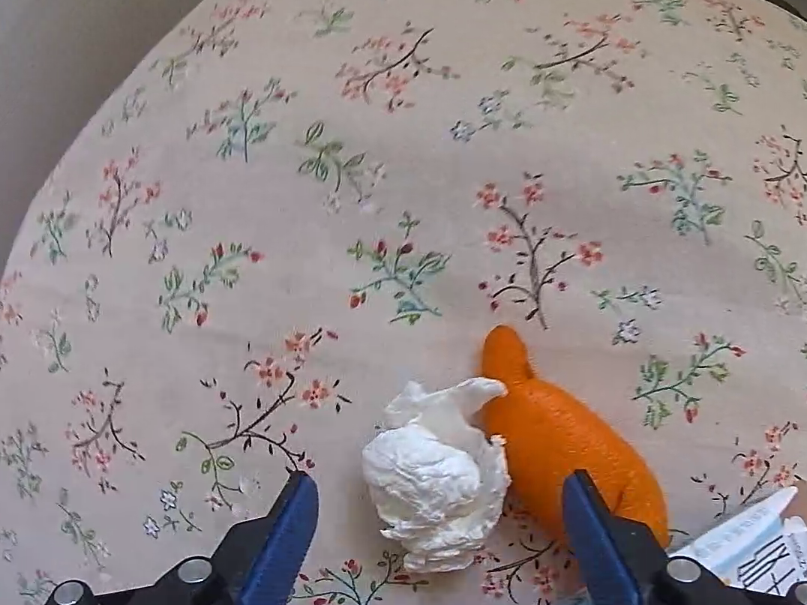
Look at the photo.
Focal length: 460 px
1. Turned a quarter turn counterclockwise, would the orange peel sit above the crumpled tissue in the picture?
yes
2. Swiping on a touchscreen showing this image from the orange peel straight over to the crumpled tissue, would the swipe go left or right?
left
